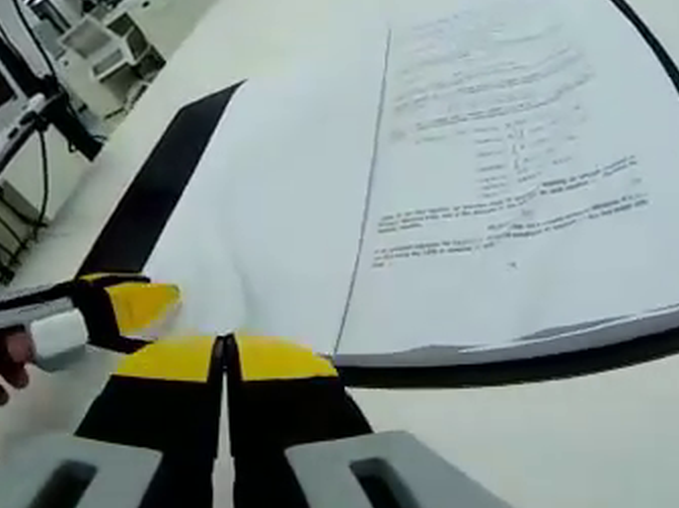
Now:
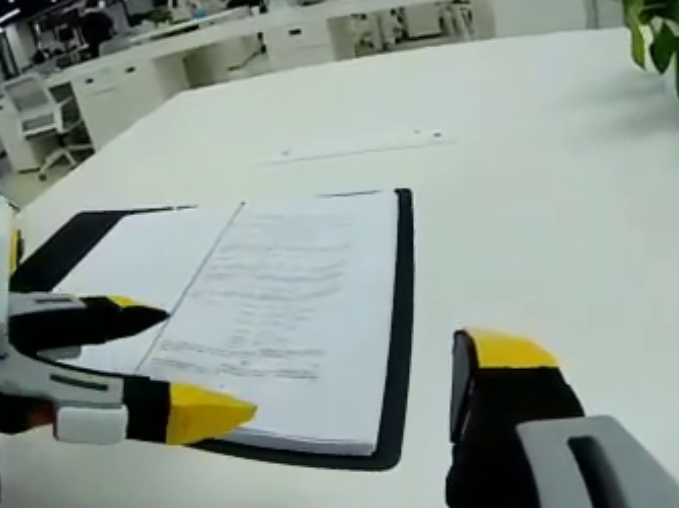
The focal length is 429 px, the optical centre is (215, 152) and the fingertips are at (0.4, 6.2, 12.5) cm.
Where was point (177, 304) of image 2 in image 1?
[373, 162]
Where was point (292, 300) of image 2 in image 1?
[541, 104]
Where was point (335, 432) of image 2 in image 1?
out of view
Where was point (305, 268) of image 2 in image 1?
[526, 63]
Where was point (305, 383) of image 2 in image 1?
[636, 214]
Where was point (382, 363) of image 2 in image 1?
out of view
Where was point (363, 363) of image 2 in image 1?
out of view
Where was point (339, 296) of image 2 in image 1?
[599, 80]
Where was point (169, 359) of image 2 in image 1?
[399, 245]
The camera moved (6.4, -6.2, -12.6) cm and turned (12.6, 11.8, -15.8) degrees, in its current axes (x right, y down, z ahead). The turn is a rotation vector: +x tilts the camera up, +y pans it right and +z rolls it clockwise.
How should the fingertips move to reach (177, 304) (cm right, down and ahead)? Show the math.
Match in image 1: (373, 162)
Lens distortion: too large to triangulate
Depth by eye ≈ 36.6 cm
Right of the camera ≈ -3.4 cm
Down from the camera ≈ 13.7 cm
Offset = (right, down, depth) − fingertips = (-3.4, 13.7, 36.6) − (0.4, 6.2, 12.5) = (-3.8, 7.5, 24.1) cm
Would closing now pinch that exact spot? no
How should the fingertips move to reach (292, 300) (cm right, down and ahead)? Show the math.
Match in image 1: (541, 104)
Lens distortion: too large to triangulate
Depth by eye ≈ 32.6 cm
Right of the camera ≈ 6.2 cm
Down from the camera ≈ 11.9 cm
Offset = (right, down, depth) − fingertips = (6.2, 11.9, 32.6) − (0.4, 6.2, 12.5) = (5.8, 5.7, 20.1) cm
Would closing now pinch that exact spot? no
